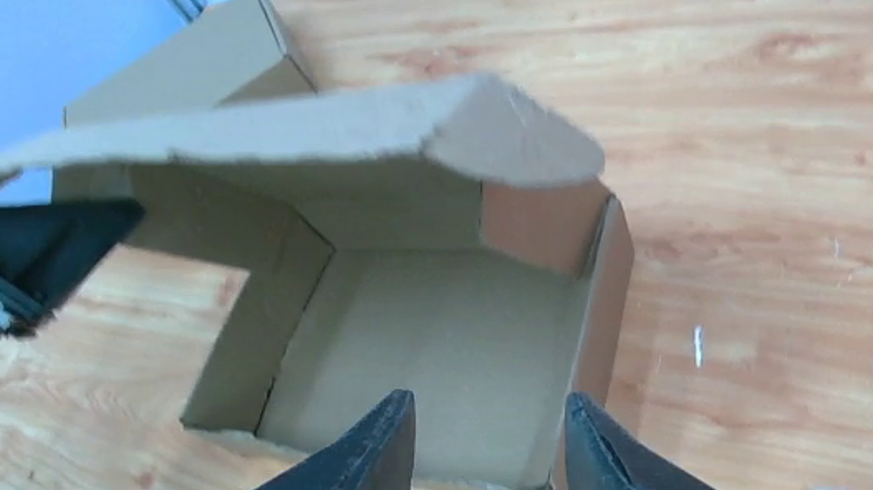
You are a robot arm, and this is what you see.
Prompt: How close are the fingertips to the plain brown cardboard mailer box @ x=429, y=240, distance-wise (meters)?
Response: 0.348

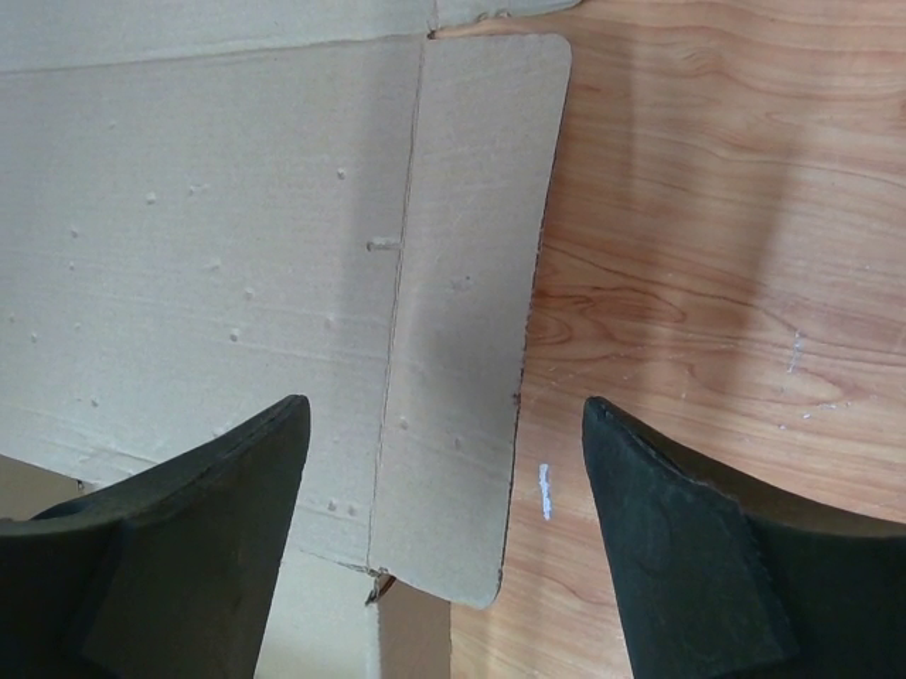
Prompt: How close are the fingertips to the cardboard box @ x=247, y=225, distance-wise (meters)?
Response: 0.109

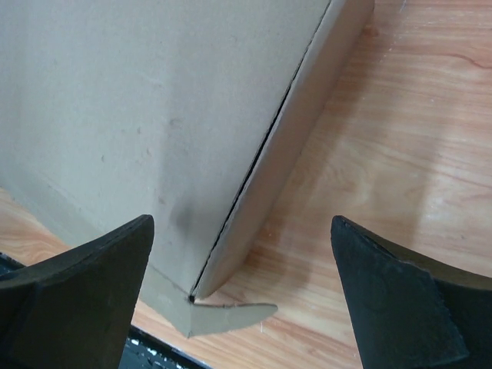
Prompt: How close are the fingertips to the plain brown cardboard mailer box @ x=346, y=17, distance-wise (meters)?
Response: 0.108

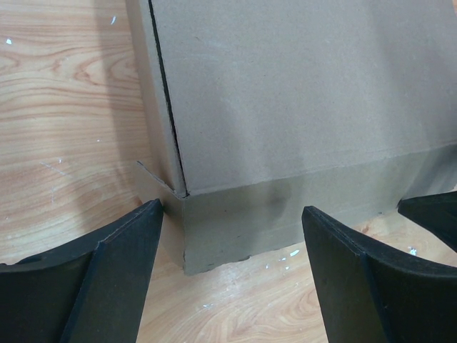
Prompt: How close are the fingertips to the plain brown cardboard mailer box @ x=284, y=106, distance-wise (meters)?
Response: 0.062

